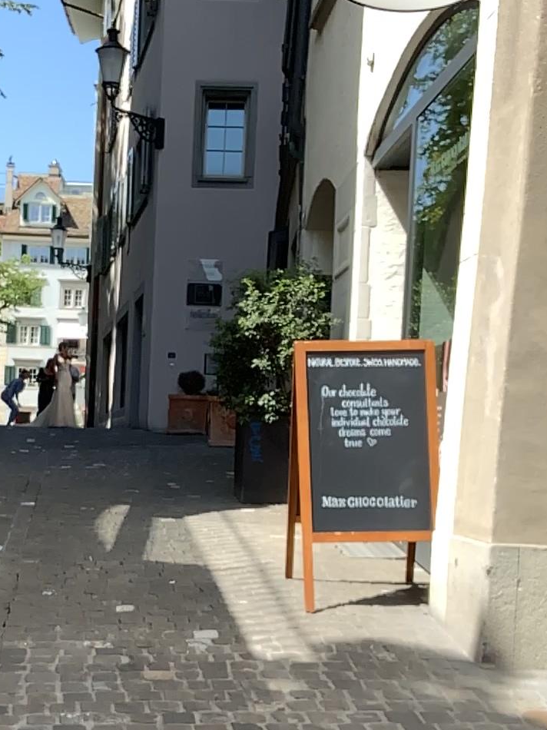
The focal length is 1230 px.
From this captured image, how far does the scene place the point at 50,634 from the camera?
4.76 metres

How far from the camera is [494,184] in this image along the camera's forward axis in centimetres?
497

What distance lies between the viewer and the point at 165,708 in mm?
3929

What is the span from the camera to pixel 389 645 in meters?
4.75

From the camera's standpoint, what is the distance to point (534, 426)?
4649mm

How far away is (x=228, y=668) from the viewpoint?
440 cm

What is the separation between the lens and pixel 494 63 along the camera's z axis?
201 inches

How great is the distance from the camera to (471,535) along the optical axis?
4803 millimetres

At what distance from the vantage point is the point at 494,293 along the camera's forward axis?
4845mm
